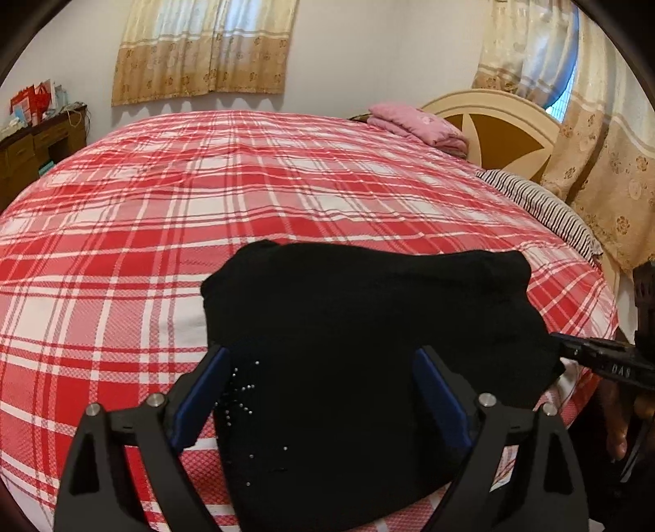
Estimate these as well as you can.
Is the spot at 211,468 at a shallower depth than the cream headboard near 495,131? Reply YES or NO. YES
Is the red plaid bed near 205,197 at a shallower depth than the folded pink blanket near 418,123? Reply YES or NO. YES
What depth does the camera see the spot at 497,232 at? 37.8 centimeters
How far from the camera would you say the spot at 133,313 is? 14.4 centimeters
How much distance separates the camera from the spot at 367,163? 50.0 centimeters
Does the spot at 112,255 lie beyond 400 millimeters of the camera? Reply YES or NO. NO
